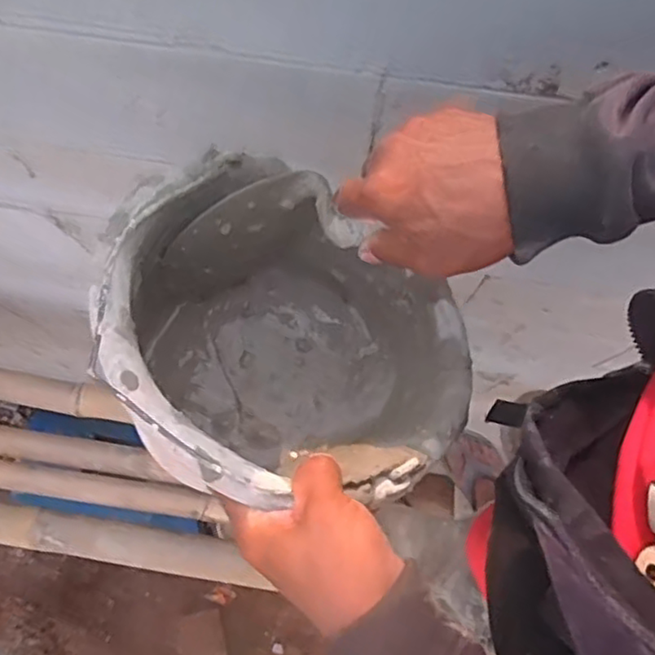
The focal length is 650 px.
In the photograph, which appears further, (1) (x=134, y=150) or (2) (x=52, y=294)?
(2) (x=52, y=294)

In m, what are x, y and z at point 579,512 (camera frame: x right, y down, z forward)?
(0.098, 0.072, 0.256)

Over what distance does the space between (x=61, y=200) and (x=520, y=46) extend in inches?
24.91

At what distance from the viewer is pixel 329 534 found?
321mm

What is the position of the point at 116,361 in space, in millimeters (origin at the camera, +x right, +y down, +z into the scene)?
(-112, 18, 348)

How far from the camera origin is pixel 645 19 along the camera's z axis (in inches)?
15.74

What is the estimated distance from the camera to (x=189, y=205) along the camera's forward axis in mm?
447

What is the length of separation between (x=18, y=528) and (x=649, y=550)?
4.001ft

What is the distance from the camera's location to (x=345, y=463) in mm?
396

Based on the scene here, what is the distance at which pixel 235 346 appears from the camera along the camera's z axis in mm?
514

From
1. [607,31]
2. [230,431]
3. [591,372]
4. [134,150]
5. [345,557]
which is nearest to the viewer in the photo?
[345,557]

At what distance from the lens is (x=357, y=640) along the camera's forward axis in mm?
302

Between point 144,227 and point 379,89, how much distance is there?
0.222 meters

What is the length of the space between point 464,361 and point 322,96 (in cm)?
24.2

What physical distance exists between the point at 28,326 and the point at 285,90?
1390 millimetres

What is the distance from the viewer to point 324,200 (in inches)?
16.73

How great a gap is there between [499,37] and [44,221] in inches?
28.35

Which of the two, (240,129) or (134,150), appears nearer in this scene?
(240,129)

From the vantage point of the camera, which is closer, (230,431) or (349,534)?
(349,534)

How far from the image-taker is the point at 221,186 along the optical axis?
0.454 metres

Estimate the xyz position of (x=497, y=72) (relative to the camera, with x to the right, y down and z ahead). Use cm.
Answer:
(12.1, -18.2, 46.8)

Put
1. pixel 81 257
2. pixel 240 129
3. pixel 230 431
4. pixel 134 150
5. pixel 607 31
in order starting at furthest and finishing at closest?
pixel 81 257 → pixel 134 150 → pixel 240 129 → pixel 230 431 → pixel 607 31

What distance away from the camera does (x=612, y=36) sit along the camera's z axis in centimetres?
41.8
